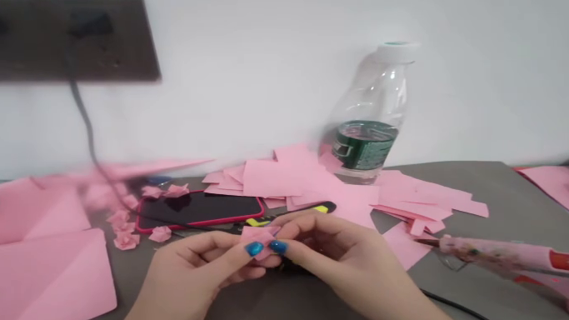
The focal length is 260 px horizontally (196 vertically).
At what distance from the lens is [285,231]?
0.682ft

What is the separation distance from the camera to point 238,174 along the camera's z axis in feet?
1.162

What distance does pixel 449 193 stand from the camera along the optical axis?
1.238 feet

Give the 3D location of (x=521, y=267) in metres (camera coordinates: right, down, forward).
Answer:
(0.186, 0.116, 0.240)

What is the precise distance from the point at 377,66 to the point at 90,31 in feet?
0.831

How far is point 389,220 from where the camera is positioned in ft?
1.071

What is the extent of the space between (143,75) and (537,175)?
0.565m

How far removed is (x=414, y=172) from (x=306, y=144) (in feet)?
0.574

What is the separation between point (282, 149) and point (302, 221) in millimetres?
170

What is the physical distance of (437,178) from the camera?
1.341 feet

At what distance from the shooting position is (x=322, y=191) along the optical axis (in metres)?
0.339

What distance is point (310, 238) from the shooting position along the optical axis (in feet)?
0.836

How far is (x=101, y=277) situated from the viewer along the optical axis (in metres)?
0.207

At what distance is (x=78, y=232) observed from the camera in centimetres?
23.9

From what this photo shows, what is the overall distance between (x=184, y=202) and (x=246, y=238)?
165 millimetres

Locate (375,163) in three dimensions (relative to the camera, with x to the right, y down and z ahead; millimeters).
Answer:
(100, 6, 321)

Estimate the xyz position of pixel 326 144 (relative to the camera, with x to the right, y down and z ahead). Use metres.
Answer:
(0.051, -0.025, 0.356)
